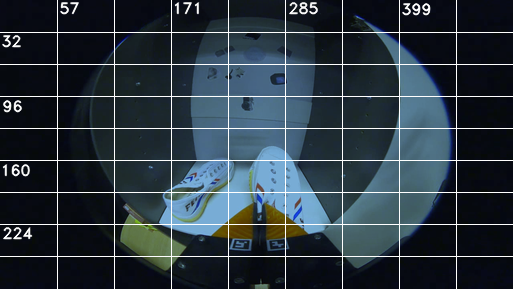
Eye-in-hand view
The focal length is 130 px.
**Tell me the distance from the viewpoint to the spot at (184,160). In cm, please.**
~32.8 centimeters

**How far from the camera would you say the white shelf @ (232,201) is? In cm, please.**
~26.3 centimeters

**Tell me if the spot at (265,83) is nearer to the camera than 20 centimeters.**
nope

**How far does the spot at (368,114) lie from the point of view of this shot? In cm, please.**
~14.6 centimeters

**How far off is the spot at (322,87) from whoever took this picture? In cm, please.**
~28.6 centimeters

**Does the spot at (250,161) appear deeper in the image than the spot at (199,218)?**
yep

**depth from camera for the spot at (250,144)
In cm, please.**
~41.4 centimeters

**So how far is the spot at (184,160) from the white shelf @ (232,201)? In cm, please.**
~19.3 centimeters

